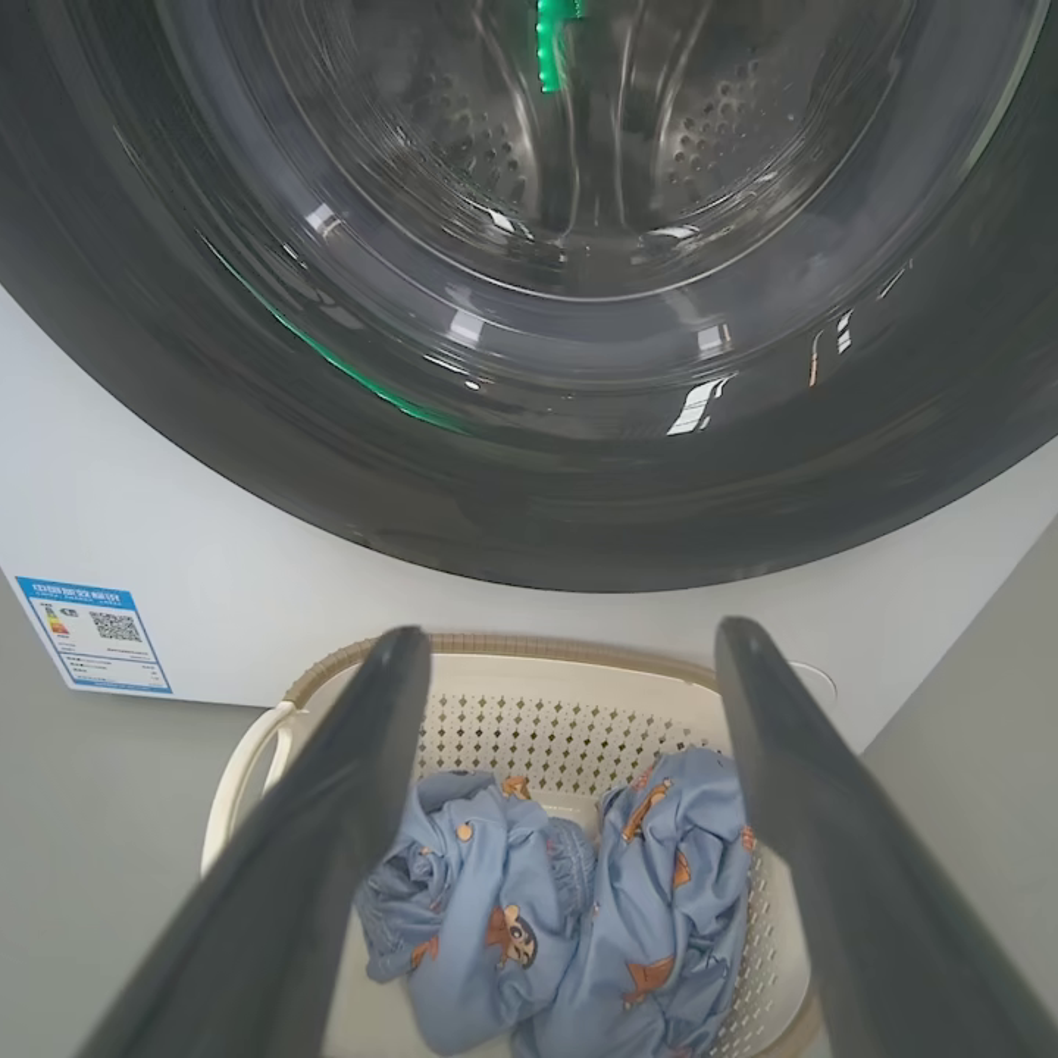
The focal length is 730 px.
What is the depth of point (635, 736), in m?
0.479
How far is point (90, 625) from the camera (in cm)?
43.6
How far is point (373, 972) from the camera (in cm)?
39.1
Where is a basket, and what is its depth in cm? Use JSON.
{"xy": [551, 710], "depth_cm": 47.0}
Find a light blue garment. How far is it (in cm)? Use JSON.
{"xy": [642, 1001], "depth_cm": 36.5}
